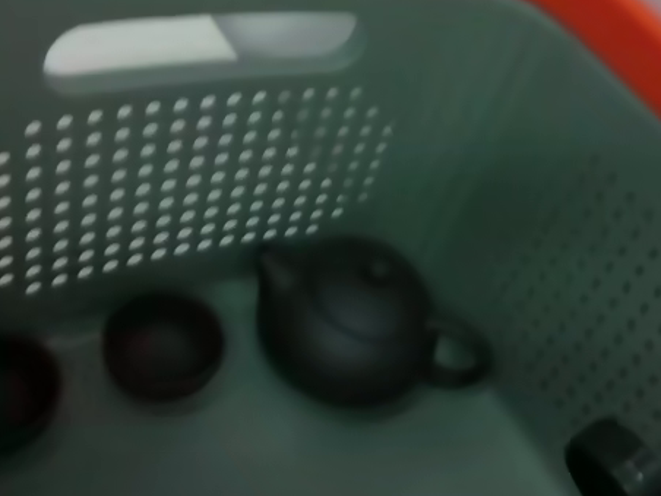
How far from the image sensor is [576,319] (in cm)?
36.6

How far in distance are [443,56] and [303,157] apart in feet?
0.240

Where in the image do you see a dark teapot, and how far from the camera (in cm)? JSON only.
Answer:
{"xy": [347, 325], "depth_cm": 36.6}

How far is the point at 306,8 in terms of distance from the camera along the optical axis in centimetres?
32.4

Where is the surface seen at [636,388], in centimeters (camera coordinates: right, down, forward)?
(12.1, 5.5, 34.6)

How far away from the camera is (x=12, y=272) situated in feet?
1.142

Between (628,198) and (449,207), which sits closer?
(628,198)

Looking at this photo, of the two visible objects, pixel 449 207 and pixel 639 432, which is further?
pixel 449 207

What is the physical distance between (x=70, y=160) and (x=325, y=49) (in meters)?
0.110

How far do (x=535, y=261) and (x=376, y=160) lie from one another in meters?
0.084

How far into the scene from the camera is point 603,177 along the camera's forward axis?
0.339m

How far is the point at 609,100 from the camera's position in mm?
330

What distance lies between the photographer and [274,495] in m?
0.358

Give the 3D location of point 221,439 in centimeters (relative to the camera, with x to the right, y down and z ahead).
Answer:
(-4.4, 7.8, 36.8)

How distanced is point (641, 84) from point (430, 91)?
0.302 ft

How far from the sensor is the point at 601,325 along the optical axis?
35.5cm

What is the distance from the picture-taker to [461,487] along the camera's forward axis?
1.251 ft
